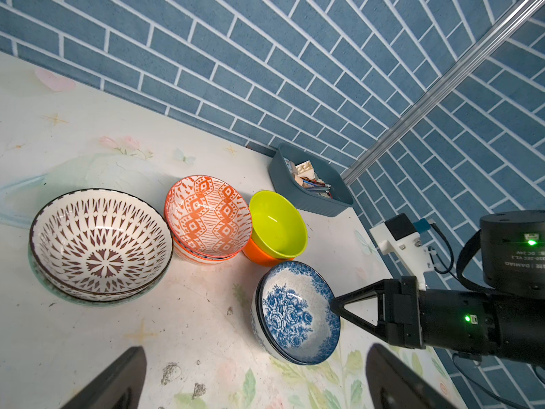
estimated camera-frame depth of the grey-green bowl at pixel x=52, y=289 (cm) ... 16.5
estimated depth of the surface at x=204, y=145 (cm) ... 50.3
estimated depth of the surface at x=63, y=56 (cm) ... 38.5
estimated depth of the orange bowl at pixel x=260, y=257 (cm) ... 34.0
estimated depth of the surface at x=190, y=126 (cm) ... 51.1
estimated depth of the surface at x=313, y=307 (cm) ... 31.4
